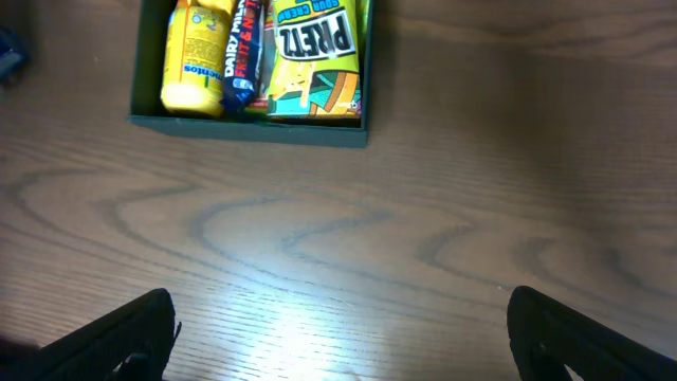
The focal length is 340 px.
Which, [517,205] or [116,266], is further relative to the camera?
[116,266]

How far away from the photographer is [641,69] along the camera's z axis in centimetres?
33.1

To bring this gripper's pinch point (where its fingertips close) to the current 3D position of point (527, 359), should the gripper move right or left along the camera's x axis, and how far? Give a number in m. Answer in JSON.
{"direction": "right", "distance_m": 0.046}

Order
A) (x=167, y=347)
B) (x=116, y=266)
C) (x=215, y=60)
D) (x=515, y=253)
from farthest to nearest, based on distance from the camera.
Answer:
1. (x=116, y=266)
2. (x=515, y=253)
3. (x=215, y=60)
4. (x=167, y=347)

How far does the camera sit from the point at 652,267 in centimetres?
32.2

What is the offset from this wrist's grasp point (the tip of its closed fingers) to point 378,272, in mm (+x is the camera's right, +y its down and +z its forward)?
(42, 47, 244)

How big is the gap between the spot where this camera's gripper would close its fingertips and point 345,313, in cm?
25.9

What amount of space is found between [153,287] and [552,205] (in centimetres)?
40.8

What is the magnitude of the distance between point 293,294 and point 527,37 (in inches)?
13.65

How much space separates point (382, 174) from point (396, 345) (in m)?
0.168

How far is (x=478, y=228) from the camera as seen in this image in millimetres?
334

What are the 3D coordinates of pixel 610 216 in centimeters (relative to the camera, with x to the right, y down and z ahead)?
(26.5, 2.6, 32.7)

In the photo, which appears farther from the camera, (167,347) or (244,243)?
(244,243)

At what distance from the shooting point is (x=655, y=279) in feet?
1.054

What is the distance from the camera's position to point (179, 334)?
34.8 centimetres

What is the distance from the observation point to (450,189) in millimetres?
338

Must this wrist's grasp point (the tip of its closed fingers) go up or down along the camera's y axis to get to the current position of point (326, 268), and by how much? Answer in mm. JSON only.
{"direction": "down", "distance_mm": 44}

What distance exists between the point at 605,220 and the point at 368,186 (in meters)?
0.230

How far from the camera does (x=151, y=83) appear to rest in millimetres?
312

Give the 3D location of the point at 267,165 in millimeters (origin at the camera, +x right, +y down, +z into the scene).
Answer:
(-70, -24, 351)

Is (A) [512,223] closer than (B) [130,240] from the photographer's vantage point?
Yes

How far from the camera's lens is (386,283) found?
13.28 inches

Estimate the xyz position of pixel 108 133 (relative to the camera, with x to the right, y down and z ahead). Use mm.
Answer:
(-243, -59, 364)

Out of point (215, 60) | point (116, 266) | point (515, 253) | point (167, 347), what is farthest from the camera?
point (116, 266)

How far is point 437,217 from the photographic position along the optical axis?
1.106ft

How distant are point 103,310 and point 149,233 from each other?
0.094m

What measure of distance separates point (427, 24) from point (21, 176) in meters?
0.460
